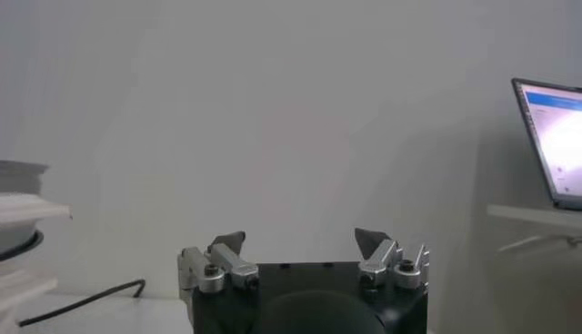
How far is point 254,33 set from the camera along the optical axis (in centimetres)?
54.9

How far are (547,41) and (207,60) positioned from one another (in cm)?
74.3

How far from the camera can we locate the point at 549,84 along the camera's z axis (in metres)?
0.603

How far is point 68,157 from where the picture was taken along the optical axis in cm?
50.3

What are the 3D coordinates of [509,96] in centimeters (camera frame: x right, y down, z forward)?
(48.2, -16.9, 65.9)

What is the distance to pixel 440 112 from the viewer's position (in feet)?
2.059

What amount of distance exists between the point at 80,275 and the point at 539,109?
0.902m

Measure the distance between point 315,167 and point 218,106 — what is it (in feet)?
0.694

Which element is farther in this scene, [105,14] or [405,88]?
[405,88]

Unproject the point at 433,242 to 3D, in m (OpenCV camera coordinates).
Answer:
(0.297, 0.149, 0.632)

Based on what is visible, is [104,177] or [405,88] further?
[405,88]

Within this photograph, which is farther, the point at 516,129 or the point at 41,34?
the point at 516,129

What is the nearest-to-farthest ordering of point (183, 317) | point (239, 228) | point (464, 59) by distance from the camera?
point (183, 317) → point (239, 228) → point (464, 59)

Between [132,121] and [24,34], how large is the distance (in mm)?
210

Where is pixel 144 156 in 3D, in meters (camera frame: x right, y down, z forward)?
(-0.261, -0.028, 0.523)

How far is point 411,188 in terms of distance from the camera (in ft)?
2.034

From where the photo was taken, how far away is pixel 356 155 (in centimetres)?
59.4

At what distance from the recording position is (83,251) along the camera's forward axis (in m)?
0.512

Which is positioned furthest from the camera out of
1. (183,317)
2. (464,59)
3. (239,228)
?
(464,59)

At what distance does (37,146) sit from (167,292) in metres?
0.331

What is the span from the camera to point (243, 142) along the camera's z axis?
552mm

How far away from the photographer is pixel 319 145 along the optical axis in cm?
57.9

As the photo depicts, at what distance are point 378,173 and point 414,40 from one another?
0.282 metres
